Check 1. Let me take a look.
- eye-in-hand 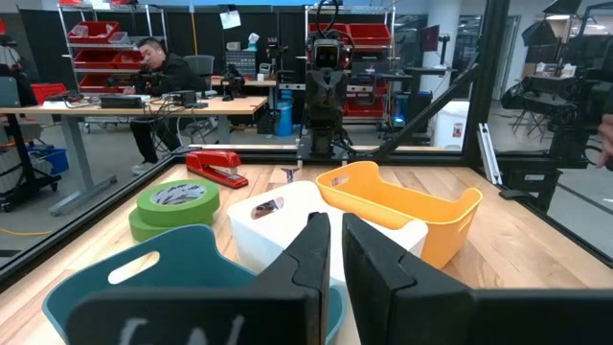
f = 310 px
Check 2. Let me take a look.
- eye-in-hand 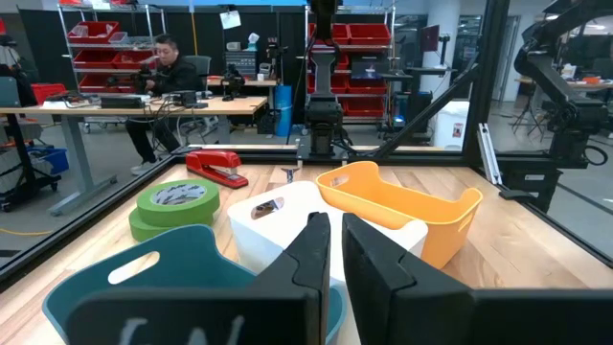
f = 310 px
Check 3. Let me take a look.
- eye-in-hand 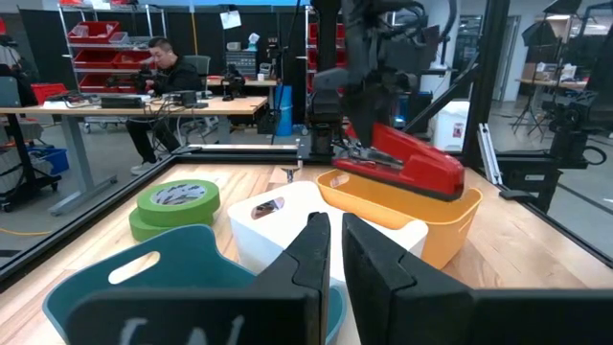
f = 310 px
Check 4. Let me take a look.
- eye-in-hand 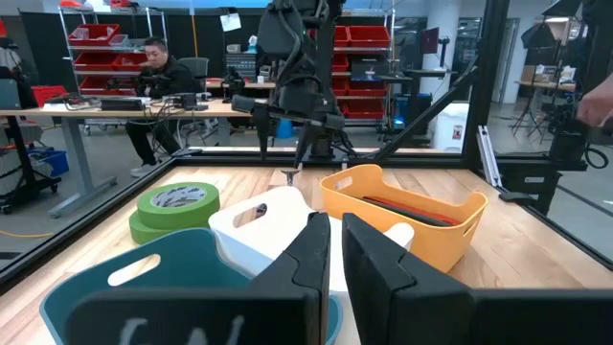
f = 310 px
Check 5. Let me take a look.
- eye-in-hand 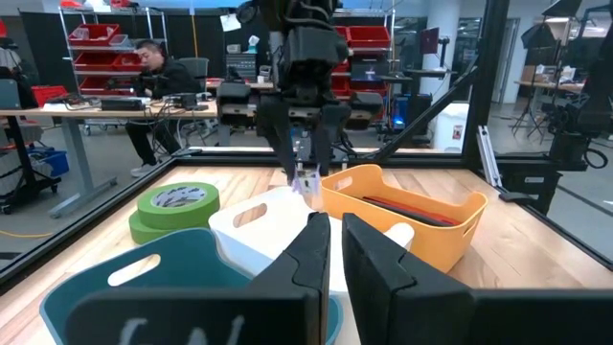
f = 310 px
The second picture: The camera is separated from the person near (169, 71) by 2746 mm.
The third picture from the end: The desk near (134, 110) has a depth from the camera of 2004 mm.
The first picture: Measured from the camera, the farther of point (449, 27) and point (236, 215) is point (449, 27).
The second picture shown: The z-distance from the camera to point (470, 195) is 420 mm.
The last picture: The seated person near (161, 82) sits 2566 mm from the camera.
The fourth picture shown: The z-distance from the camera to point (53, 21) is 4190 mm.
